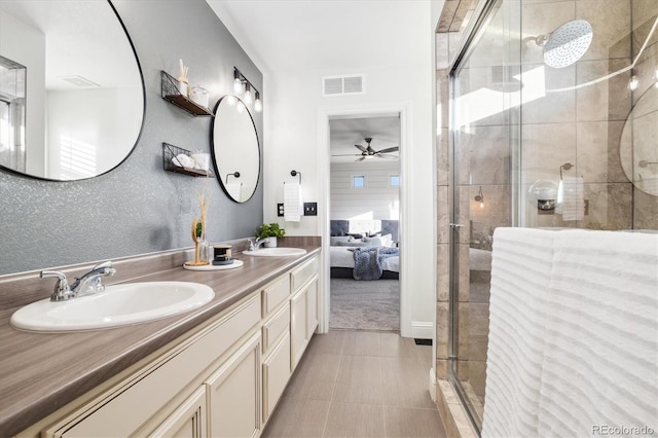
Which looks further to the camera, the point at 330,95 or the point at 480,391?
the point at 330,95

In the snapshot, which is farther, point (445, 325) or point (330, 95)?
point (330, 95)

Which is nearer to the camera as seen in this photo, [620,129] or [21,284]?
[21,284]

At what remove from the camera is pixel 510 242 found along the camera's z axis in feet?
2.83

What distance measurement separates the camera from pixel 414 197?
110 inches

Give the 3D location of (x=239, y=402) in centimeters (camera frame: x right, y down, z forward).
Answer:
(-34, 68, 110)

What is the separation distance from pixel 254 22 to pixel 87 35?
141 centimetres

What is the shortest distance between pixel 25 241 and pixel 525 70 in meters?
2.08

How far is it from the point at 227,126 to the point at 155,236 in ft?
3.64

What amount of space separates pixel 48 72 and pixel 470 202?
1930 mm

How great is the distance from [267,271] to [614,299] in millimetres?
1235

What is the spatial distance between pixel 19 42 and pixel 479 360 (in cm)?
218

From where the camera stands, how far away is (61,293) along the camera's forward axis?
886 millimetres

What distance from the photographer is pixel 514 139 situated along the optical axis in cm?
141

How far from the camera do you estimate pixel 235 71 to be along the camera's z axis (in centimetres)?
234

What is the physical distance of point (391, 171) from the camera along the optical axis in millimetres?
7145

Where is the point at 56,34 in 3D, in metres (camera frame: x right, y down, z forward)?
(-0.96, -0.65, 1.04)

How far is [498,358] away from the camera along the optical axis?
866 millimetres

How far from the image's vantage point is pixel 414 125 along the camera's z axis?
9.20 feet

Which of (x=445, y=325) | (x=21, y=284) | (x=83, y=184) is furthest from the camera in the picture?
(x=445, y=325)

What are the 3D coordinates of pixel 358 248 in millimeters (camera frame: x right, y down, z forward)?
(524, 524, 5297)

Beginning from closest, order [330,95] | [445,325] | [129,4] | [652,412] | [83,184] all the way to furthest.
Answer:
[652,412]
[83,184]
[129,4]
[445,325]
[330,95]

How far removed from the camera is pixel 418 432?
5.12 ft
